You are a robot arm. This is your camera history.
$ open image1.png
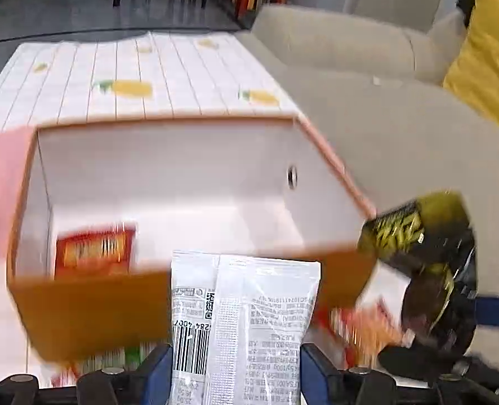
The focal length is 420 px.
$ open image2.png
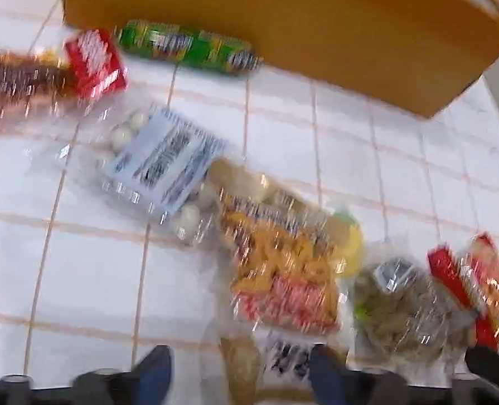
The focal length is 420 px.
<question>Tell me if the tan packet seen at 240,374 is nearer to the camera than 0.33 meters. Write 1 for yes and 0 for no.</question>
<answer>1</answer>
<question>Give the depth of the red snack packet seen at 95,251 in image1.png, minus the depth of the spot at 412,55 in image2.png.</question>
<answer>0.116 meters.</answer>
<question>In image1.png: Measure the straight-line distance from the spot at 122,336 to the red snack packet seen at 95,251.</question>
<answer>Approximately 0.109 meters.</answer>
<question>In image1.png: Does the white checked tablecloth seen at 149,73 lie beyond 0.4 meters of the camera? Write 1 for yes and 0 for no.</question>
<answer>1</answer>
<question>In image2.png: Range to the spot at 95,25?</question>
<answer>Approximately 0.239 meters.</answer>
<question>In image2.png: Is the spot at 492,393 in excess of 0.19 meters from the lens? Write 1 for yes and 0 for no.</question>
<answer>0</answer>
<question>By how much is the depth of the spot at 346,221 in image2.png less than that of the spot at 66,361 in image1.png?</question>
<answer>0.060 meters.</answer>
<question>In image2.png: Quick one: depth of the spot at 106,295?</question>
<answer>Approximately 0.178 meters.</answer>
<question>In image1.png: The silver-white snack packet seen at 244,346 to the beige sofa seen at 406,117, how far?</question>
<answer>Approximately 0.795 meters.</answer>
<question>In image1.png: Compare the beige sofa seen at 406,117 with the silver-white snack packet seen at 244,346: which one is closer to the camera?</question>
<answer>The silver-white snack packet.</answer>
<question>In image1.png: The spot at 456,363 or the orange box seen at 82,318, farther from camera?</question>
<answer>The orange box seen at 82,318.</answer>
